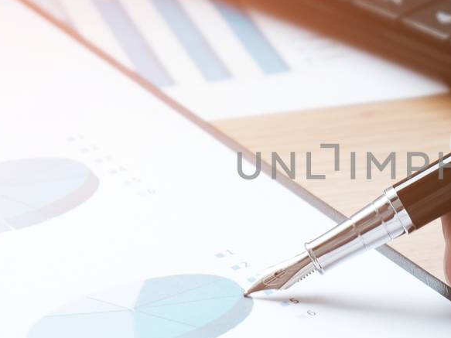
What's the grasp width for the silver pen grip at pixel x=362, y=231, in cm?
0.9 centimeters

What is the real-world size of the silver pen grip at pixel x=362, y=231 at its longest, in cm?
2.4 centimeters

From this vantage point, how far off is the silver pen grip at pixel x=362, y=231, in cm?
41.4 centimeters

